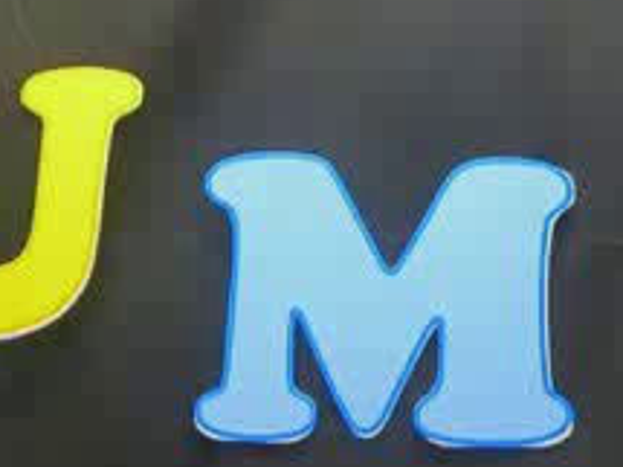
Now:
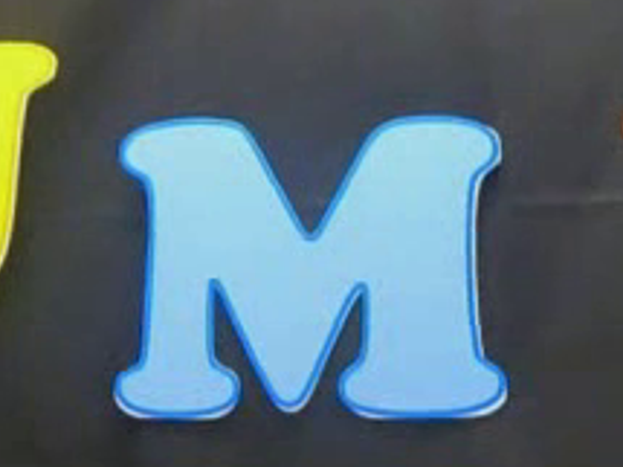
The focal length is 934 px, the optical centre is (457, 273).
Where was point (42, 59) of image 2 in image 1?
[128, 87]
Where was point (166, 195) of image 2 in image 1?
[250, 225]
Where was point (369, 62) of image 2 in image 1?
[447, 101]
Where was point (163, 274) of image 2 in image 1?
[246, 301]
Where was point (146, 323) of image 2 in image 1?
[227, 349]
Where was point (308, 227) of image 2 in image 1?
[388, 261]
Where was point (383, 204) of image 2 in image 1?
[461, 241]
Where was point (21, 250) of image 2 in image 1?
[105, 274]
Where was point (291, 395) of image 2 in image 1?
[367, 422]
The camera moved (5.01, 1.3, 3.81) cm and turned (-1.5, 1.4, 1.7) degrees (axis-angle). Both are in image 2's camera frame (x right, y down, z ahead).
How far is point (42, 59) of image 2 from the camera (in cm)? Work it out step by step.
In image 1: (128, 87)
Lens distortion: too large to triangulate
Depth: about 84.2 cm
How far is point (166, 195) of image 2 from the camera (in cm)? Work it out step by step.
In image 1: (250, 225)
Lens distortion: too large to triangulate
Depth: about 83.8 cm
